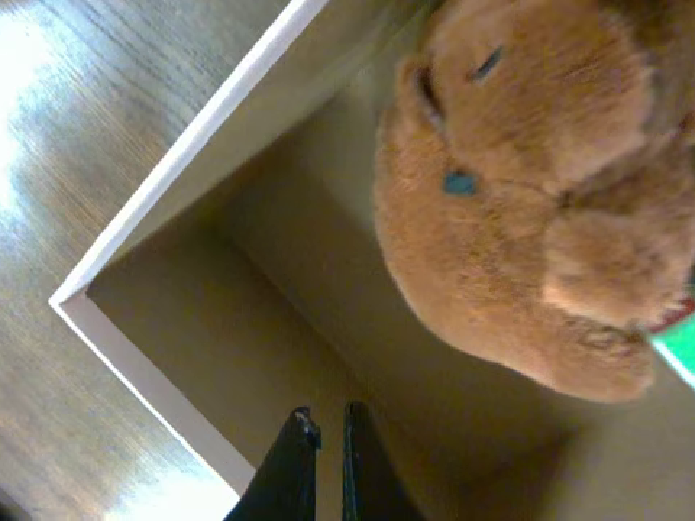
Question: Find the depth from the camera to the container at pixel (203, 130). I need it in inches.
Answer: 4.1 inches, roughly.

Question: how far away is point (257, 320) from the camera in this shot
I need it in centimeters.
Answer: It's 19.2 centimeters away.

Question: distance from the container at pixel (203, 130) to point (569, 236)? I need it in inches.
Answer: It's about 3.5 inches.

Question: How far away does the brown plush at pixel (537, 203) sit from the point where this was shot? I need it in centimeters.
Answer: About 11.8 centimeters from the camera.

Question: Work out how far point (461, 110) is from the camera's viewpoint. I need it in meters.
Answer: Looks like 0.119 meters.

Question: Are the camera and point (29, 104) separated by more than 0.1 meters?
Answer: Yes

